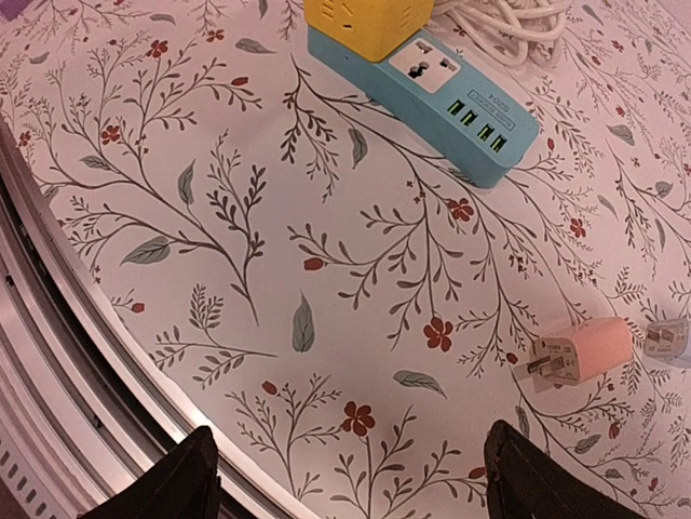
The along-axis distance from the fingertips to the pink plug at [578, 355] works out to 0.057 meters.
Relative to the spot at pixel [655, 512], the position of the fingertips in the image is higher.
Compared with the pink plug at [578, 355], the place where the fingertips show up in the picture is lower.
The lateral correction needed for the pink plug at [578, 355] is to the right.
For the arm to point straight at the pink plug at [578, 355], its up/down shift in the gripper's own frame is 0.022 meters down.
